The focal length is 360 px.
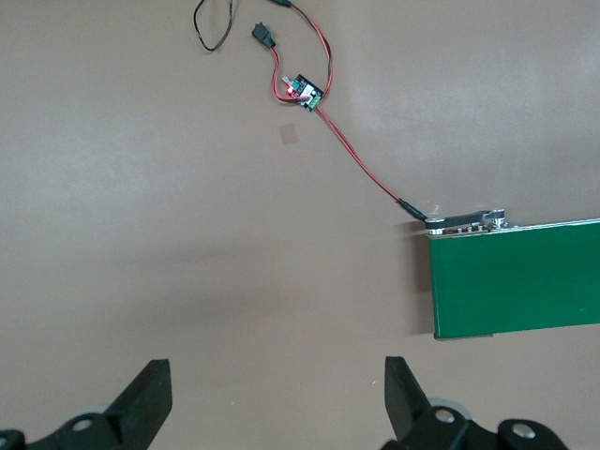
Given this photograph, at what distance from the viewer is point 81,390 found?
2.114 ft

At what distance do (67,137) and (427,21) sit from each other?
23.22 inches

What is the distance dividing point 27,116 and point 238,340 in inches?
19.70

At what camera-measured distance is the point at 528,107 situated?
54.2 cm

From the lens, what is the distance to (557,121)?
1.781ft

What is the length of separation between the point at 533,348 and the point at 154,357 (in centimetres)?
64.2

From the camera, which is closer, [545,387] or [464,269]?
[464,269]

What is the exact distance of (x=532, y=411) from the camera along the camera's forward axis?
610 mm

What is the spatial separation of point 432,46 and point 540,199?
287mm

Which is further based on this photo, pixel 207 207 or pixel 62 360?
pixel 62 360

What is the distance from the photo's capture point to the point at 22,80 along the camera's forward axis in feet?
1.876

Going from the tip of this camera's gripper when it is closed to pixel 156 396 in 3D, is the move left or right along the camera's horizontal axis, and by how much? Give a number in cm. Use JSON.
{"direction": "left", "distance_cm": 4.5}

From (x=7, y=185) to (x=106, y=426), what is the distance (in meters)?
0.671

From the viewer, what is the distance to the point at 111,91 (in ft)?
1.865

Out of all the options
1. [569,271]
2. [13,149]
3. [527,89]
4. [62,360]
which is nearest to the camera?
[569,271]

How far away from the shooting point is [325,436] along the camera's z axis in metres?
0.634

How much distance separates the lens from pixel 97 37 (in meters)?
0.557

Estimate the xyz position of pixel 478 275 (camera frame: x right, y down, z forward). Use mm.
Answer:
(249, 65, 513)

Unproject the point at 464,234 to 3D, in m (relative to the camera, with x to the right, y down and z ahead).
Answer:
(0.227, 0.008, 0.509)

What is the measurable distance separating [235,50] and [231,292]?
1.253 ft

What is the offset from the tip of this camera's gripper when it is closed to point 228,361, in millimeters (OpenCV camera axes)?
(-118, 165, 459)

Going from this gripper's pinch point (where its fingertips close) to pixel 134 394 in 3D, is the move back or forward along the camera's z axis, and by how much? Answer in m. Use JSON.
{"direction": "back", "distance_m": 0.043}

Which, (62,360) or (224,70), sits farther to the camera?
(62,360)

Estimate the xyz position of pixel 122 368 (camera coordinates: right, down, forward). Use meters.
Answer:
(-0.318, 0.246, 0.635)

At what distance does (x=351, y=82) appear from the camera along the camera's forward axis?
0.550m

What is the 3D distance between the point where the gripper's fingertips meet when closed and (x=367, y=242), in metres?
0.437

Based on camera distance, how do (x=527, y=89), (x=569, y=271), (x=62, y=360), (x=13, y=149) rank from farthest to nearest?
1. (x=62, y=360)
2. (x=13, y=149)
3. (x=527, y=89)
4. (x=569, y=271)
